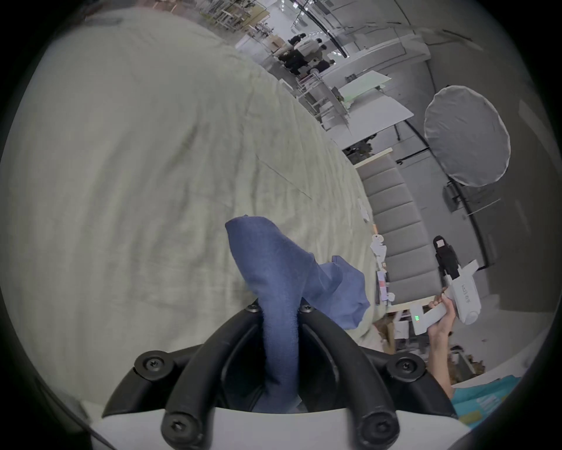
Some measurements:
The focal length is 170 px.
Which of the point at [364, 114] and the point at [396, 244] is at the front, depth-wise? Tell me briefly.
The point at [396, 244] is closest.
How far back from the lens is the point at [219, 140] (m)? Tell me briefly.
It's roughly 0.23 meters from the lens.
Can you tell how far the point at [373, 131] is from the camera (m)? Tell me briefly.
Close to 2.30 meters.
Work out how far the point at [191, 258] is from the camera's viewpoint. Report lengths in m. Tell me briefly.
That's 0.16 meters.
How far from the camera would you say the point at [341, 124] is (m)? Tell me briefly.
Estimated at 3.00 meters.
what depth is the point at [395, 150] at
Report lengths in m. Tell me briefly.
About 7.09 meters from the camera.
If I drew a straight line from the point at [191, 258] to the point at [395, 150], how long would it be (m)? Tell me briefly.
The distance is about 10.21 meters.
